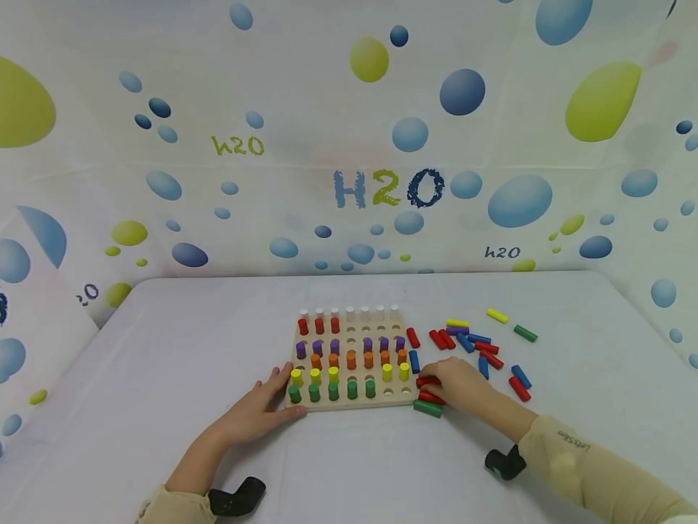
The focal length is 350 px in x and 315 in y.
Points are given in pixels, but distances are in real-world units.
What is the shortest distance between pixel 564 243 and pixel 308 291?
1.847ft

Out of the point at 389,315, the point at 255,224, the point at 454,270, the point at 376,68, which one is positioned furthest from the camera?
the point at 454,270

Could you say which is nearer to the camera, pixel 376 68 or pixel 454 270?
pixel 376 68

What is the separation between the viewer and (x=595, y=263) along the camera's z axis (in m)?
0.744

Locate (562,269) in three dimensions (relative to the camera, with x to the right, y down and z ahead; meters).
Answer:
(0.504, 0.019, 0.765)

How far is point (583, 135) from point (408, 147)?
0.295 metres

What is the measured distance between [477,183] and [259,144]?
0.380m

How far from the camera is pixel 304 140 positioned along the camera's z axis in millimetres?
571

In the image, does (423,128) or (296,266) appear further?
(296,266)

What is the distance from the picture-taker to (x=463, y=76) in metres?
0.484

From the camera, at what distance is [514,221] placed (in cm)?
66.5

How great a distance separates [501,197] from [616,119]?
0.221 m

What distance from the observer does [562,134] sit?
539 millimetres

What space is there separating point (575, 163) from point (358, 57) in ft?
1.403

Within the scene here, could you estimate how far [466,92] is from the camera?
19.64 inches

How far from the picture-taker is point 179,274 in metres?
0.763

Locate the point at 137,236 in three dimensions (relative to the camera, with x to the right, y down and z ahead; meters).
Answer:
(-0.393, -0.053, 0.712)

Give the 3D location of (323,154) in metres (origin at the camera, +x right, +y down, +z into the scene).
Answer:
(-0.040, -0.196, 0.583)

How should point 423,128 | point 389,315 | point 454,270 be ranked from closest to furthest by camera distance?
point 423,128 → point 389,315 → point 454,270

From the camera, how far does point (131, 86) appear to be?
0.518 meters

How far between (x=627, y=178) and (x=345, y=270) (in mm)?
599

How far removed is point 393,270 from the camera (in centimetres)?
77.4

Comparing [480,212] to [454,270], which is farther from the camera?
[454,270]
